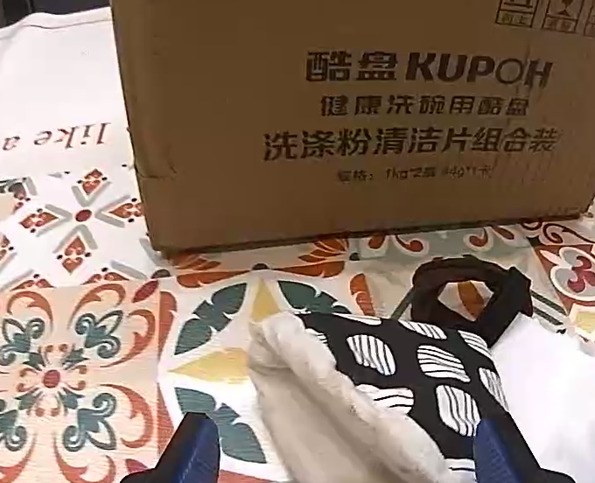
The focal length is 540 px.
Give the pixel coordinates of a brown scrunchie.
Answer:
[472, 296]

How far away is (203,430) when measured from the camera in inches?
4.37

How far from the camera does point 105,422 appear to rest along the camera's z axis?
18.6 cm

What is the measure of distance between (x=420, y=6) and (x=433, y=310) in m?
0.12

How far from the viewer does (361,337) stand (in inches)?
6.53

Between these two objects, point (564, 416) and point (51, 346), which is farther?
point (51, 346)

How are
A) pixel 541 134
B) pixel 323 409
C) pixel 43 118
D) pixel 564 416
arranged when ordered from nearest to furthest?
pixel 323 409 < pixel 564 416 < pixel 541 134 < pixel 43 118

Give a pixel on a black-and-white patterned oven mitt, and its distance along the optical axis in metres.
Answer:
[406, 418], 0.133 metres

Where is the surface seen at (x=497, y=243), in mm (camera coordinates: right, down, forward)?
(101, 0, 259)

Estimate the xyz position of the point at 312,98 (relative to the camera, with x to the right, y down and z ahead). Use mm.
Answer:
(5, -54, 198)

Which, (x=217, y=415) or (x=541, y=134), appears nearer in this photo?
(x=217, y=415)

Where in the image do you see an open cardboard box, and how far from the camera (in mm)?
[380,77], 195 mm

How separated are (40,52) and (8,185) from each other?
210 millimetres

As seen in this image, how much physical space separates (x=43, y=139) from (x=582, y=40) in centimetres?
31.5

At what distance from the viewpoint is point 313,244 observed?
0.26m

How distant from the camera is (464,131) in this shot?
0.717 ft

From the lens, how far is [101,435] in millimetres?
182

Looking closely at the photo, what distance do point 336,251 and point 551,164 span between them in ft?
0.37

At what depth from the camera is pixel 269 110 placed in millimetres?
199

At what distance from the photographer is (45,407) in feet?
0.62
